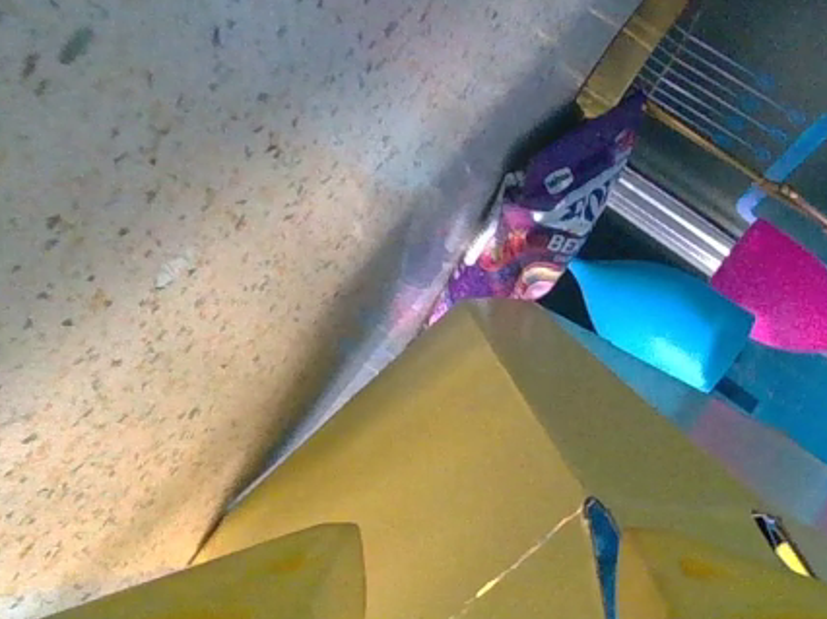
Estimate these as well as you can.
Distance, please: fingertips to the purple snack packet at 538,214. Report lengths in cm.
30.8 cm.
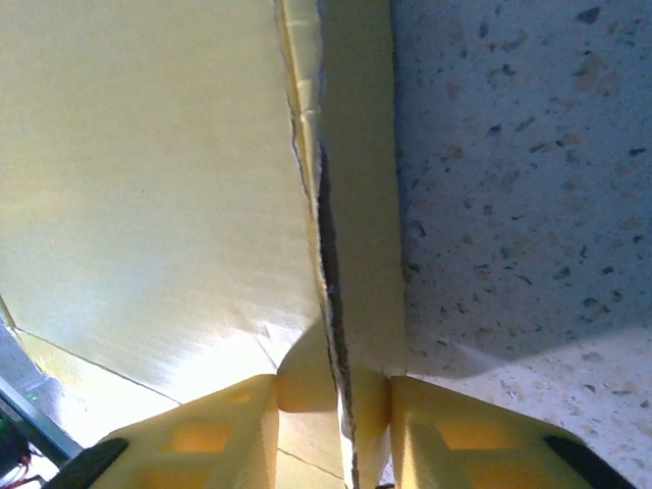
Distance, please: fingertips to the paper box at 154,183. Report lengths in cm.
6.7 cm.
